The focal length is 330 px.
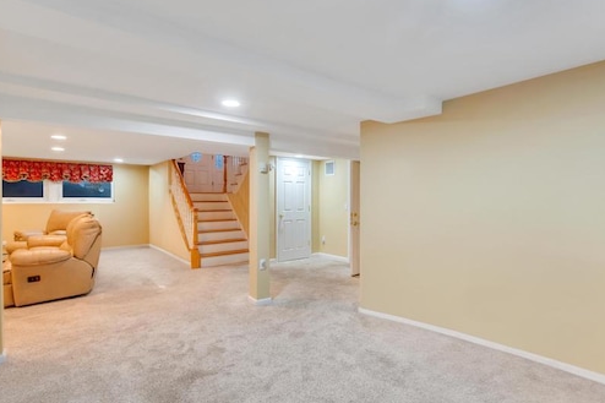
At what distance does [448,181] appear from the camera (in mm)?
3012

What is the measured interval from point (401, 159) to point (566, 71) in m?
1.47

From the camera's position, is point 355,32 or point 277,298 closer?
point 355,32

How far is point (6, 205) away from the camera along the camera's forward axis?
703cm

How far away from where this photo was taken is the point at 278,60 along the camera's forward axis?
2122mm

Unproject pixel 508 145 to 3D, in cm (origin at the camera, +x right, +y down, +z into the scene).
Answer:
(168, -46, 262)

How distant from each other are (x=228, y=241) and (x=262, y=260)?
9.52 ft

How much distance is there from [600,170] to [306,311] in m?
2.91

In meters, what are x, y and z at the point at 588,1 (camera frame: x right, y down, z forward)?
(1.31, -0.91, 1.46)

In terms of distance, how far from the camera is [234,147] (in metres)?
4.67

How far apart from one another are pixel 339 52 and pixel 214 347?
2.54m

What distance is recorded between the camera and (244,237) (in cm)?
710

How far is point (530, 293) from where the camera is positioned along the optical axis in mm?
2518

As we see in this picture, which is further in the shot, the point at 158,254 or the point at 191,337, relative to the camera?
the point at 158,254

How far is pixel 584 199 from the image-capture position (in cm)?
225

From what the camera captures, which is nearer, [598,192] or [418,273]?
[598,192]

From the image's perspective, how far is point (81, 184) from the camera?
7.78 meters

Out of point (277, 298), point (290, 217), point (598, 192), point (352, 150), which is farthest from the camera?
point (290, 217)

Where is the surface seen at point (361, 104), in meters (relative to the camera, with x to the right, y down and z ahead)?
(0.49, -0.80, 2.71)

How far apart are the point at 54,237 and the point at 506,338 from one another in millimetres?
6709

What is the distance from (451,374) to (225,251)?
487 cm

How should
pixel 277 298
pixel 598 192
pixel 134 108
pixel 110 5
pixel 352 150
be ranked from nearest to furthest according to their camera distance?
pixel 110 5
pixel 598 192
pixel 134 108
pixel 277 298
pixel 352 150

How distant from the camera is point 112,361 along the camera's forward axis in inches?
105
